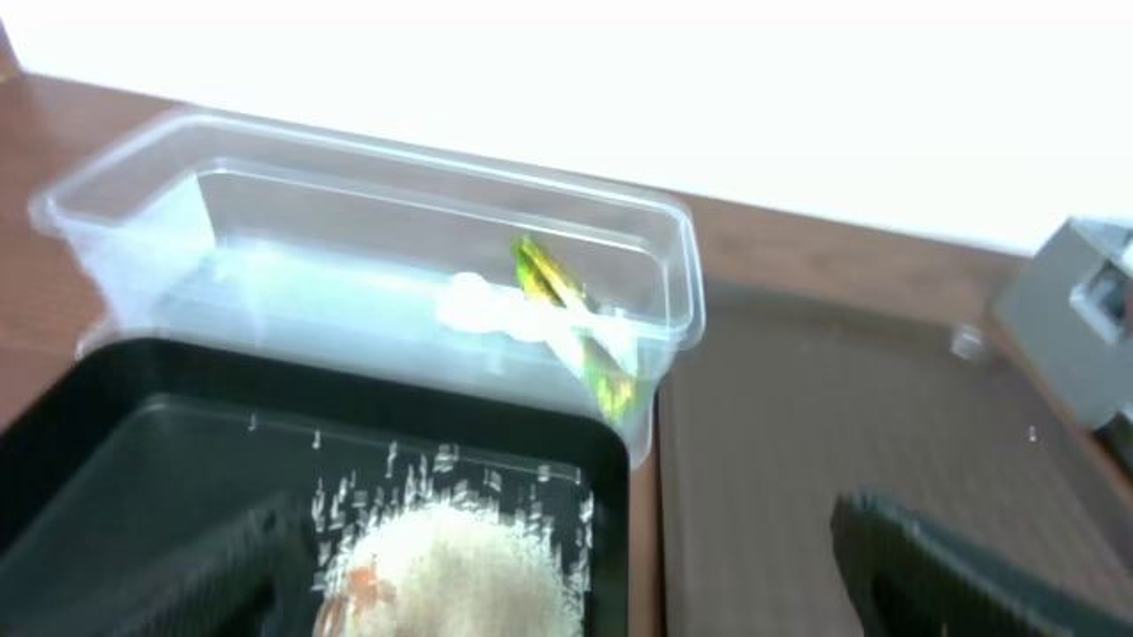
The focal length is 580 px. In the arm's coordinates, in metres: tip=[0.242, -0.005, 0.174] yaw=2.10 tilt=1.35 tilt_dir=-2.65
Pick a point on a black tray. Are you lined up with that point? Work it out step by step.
Black tray: pixel (163, 439)
Going straight down, the gripper lands: below the picture
Error right in the picture: about -0.177 m
Error up in the picture: about 0.134 m
Picture right, in the arm's axes = (cos(yaw), sin(yaw)) = (cos(2.10), sin(2.10)) = (-0.505, 0.863)
Picture up, in the arm's axes = (-sin(yaw), cos(yaw)) = (-0.863, -0.505)
Move = error right * picture right + error up * picture up = -0.177 * (-0.505, 0.863) + 0.134 * (-0.863, -0.505) = (-0.026, -0.220) m
Target = tip + move = (0.242, -0.005) + (-0.026, -0.220) = (0.216, -0.225) m
Length of the move = sqrt((-0.026)^2 + (-0.220)^2) = 0.222 m
Lined up (within 0.02 m)? 0.222 >= 0.02, so no
